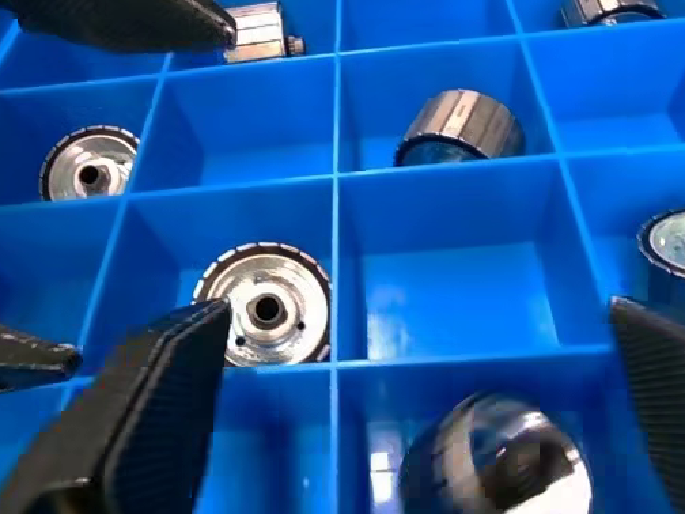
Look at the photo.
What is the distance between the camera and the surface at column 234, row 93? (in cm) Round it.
17 cm
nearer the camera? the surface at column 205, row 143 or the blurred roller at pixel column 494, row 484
the blurred roller at pixel column 494, row 484
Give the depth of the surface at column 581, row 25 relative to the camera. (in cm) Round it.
16 cm
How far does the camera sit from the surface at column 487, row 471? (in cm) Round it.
9 cm
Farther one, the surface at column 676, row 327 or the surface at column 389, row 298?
the surface at column 389, row 298
